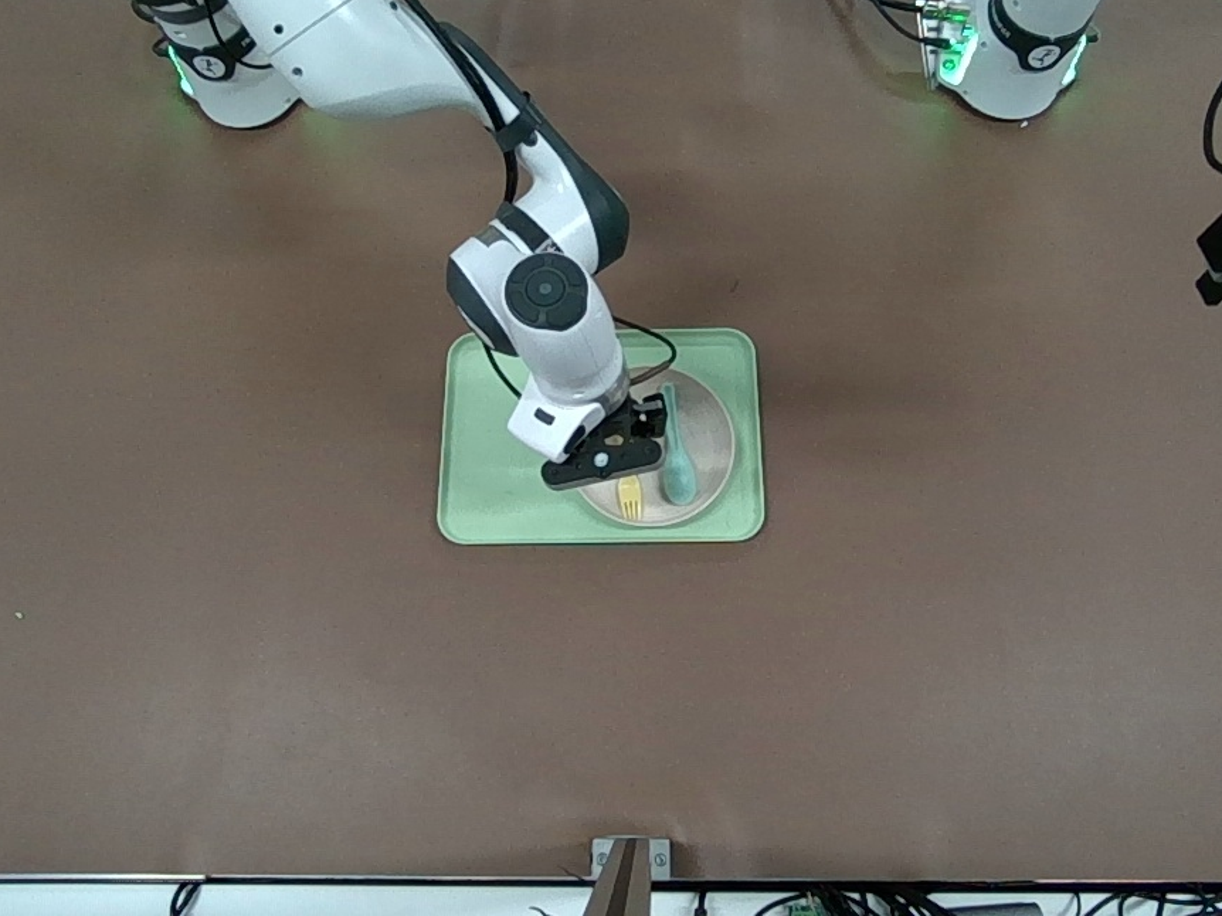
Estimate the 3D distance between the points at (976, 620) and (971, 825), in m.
0.213
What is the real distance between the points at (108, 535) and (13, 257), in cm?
42.4
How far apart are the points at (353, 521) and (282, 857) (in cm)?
36.0
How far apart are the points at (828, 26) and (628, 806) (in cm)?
107.7
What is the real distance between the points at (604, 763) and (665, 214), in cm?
68.5
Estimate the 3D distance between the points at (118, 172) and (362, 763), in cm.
86.4
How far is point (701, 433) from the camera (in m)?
1.122
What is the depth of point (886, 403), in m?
1.143
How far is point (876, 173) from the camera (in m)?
1.262
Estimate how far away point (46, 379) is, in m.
1.177
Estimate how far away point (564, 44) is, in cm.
133.4
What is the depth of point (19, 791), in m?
1.000
